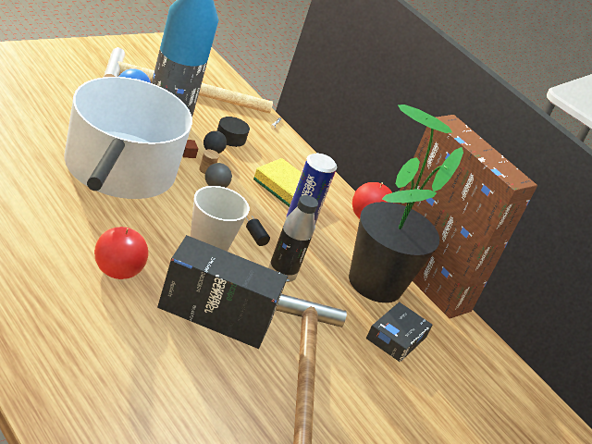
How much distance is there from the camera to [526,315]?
81.32 inches

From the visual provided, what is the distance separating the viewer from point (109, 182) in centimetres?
168.3

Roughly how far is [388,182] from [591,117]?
91.3 centimetres

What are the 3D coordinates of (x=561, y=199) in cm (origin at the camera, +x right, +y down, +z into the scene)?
(50.6, -4.3, 195.2)

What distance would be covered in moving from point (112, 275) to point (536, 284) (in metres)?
0.912

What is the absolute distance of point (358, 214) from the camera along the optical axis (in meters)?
1.828

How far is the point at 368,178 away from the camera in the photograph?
2.369 m

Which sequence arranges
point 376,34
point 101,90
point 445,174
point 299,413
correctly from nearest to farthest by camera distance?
point 299,413, point 445,174, point 101,90, point 376,34

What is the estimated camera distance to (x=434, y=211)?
66.32 inches

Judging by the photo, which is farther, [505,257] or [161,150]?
[505,257]

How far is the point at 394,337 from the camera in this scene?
5.165ft

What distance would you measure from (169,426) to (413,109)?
1.861 feet

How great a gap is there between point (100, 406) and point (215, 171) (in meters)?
0.555

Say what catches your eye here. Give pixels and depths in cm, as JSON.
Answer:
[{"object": "plug", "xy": [257, 231], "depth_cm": 170.2}, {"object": "ball", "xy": [218, 175], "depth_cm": 176.9}]

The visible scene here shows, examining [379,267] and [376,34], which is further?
[376,34]

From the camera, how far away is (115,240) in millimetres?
1502

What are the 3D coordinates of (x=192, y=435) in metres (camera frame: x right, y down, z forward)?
(-0.135, 0.279, 1.344)

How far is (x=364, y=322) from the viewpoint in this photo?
1630 mm
